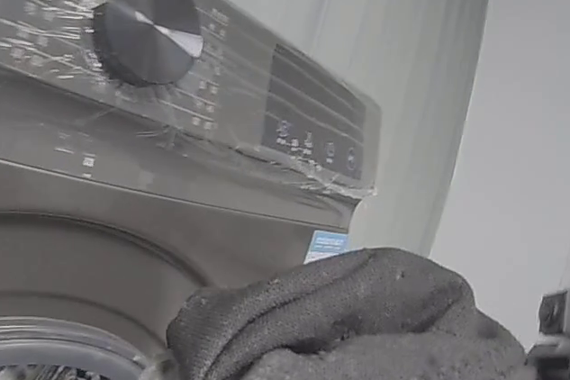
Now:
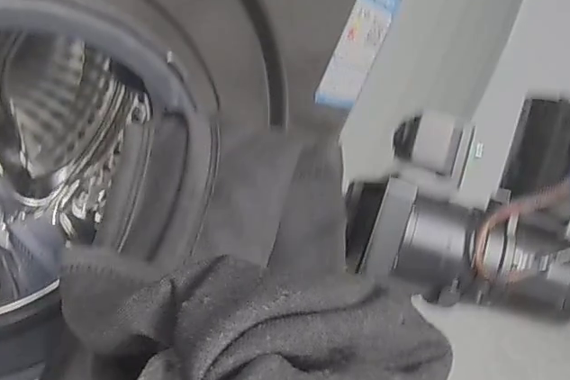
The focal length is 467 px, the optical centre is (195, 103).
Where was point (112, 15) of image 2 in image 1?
[80, 337]
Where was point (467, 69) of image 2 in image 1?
[417, 213]
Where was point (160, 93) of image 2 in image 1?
out of view
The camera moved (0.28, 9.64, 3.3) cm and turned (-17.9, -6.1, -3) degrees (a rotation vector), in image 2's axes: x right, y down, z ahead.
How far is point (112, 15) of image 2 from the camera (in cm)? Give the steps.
In image 1: (80, 337)
Lens distortion: too large to triangulate
Estimated depth ≈ 25.3 cm
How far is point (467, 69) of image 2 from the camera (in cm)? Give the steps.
In image 1: (417, 213)
Lens distortion: too large to triangulate
Estimated depth ≈ 194.3 cm
